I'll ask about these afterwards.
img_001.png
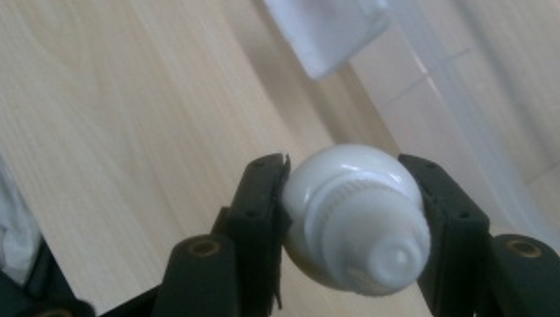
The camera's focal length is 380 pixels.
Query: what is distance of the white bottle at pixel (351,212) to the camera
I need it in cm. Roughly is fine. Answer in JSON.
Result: {"estimate_cm": 7}
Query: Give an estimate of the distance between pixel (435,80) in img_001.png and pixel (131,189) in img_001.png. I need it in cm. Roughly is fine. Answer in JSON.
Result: {"estimate_cm": 18}
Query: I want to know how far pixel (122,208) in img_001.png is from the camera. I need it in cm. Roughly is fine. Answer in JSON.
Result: {"estimate_cm": 24}
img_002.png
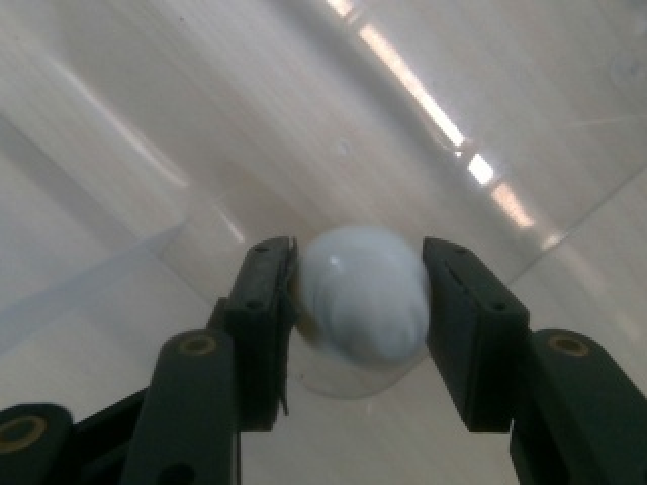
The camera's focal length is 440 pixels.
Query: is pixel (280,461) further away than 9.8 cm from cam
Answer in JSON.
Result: {"estimate": true}
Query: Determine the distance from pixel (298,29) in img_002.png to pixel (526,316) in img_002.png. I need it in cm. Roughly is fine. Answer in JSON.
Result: {"estimate_cm": 10}
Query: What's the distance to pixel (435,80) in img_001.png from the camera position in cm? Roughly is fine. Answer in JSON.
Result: {"estimate_cm": 15}
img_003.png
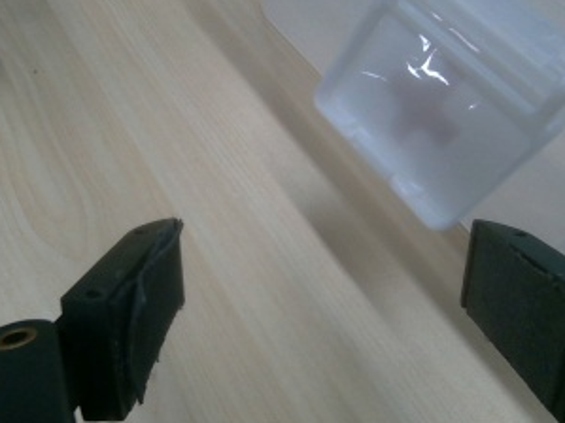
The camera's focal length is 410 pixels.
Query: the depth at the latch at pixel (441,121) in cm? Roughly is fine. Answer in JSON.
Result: {"estimate_cm": 13}
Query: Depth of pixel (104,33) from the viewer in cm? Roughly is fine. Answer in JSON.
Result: {"estimate_cm": 24}
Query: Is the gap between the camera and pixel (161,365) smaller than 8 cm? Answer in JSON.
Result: {"estimate": false}
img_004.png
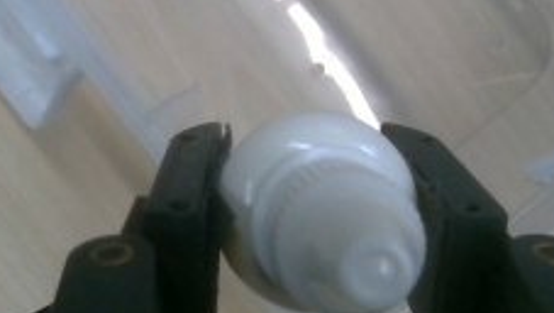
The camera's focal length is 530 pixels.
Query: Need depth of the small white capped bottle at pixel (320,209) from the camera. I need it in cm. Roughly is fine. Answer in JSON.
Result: {"estimate_cm": 7}
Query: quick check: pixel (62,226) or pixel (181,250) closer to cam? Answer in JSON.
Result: {"estimate": "pixel (181,250)"}
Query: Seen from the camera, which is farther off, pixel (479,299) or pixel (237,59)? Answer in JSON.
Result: {"estimate": "pixel (237,59)"}
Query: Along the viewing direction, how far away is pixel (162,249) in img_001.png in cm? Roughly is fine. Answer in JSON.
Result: {"estimate_cm": 24}
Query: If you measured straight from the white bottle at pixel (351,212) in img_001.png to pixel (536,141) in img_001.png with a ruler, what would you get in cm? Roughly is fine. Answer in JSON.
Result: {"estimate_cm": 24}
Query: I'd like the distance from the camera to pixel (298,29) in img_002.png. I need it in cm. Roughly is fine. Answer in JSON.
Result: {"estimate_cm": 13}
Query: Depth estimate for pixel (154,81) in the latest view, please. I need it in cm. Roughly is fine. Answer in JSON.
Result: {"estimate_cm": 25}
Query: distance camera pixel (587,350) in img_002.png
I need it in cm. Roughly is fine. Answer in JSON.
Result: {"estimate_cm": 7}
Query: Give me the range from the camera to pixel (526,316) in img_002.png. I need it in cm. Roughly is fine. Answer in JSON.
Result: {"estimate_cm": 7}
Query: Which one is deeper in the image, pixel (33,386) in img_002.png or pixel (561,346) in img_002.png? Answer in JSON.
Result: {"estimate": "pixel (33,386) in img_002.png"}
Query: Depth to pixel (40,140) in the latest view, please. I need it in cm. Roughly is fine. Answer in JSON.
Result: {"estimate_cm": 24}
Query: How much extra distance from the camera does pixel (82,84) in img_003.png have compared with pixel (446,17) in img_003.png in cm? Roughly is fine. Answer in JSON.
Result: {"estimate_cm": 11}
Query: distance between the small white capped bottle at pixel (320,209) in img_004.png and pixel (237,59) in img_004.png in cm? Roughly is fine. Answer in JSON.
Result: {"estimate_cm": 19}
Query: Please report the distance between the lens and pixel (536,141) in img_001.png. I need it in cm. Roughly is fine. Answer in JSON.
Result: {"estimate_cm": 25}
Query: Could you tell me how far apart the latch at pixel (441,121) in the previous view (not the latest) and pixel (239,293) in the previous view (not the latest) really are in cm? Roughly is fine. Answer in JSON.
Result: {"estimate_cm": 11}
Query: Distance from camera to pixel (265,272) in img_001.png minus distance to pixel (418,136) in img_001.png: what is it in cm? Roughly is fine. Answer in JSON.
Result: {"estimate_cm": -17}
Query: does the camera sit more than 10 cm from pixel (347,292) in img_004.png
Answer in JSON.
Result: {"estimate": false}
